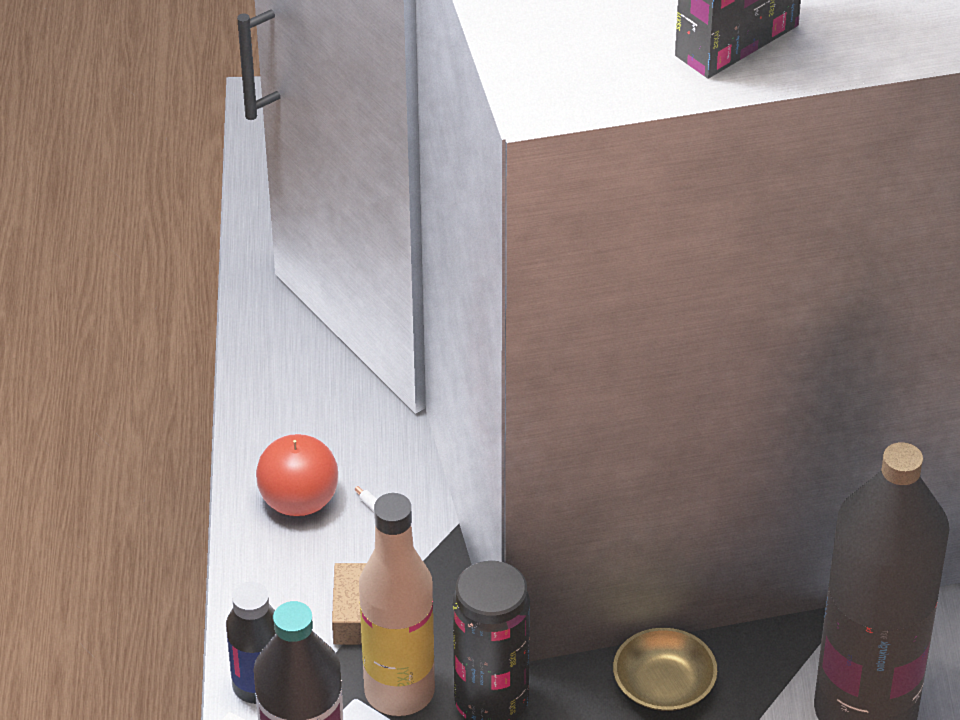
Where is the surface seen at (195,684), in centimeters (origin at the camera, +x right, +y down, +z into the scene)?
(-35.3, 40.3, 359.3)

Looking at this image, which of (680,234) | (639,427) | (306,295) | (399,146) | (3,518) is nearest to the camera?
(680,234)

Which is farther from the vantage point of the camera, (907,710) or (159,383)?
(159,383)

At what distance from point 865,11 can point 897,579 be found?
0.445m

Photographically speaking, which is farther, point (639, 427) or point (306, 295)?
point (306, 295)

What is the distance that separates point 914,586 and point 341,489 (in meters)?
0.586

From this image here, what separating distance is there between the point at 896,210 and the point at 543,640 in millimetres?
515

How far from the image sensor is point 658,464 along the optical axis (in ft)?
7.655

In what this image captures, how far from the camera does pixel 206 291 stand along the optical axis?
13.401 ft

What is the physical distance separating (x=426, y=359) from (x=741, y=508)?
370mm

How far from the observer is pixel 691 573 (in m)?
2.442

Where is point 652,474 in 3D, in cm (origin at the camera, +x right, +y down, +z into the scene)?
(13.9, 9.3, 234.0)

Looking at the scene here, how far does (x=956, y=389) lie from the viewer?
2.351 meters

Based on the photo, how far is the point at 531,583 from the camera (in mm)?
2403

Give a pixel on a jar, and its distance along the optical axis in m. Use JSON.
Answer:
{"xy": [491, 642], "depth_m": 2.341}

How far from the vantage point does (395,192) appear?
2504 mm

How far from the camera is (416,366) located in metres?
2.635

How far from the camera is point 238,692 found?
8.028ft
